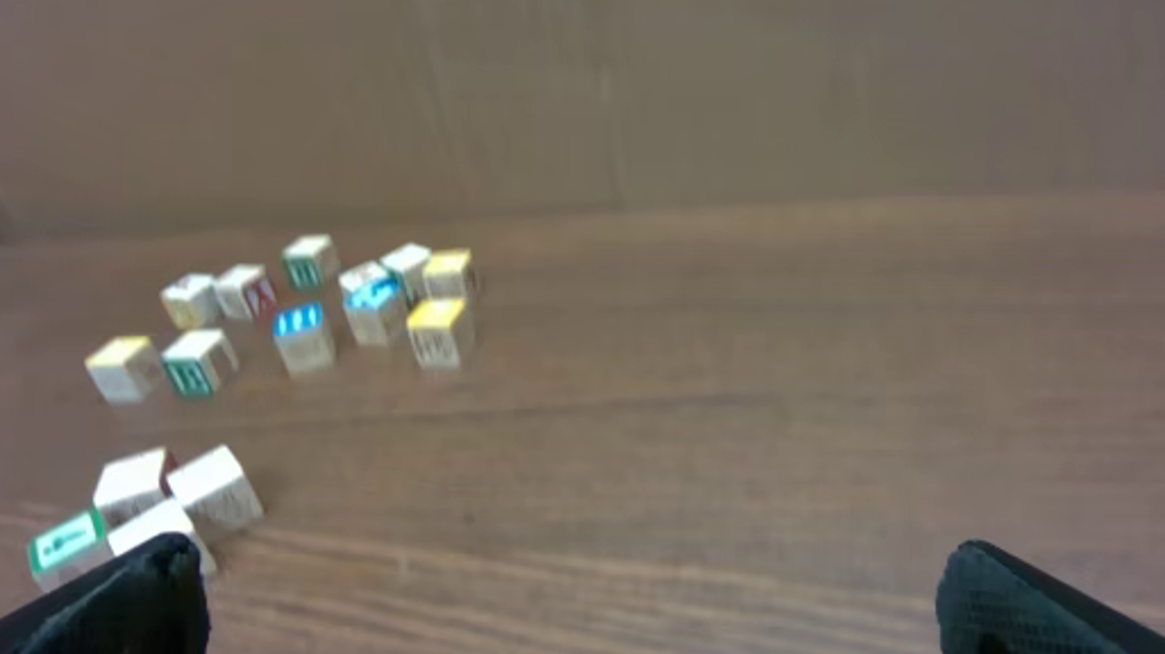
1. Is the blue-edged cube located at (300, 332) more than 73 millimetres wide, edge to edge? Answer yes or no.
no
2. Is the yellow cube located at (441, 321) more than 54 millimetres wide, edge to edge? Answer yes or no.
no
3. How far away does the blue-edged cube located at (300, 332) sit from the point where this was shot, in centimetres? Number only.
47.6
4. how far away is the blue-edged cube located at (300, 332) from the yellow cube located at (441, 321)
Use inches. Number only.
3.9
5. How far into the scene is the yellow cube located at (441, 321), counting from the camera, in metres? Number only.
0.452
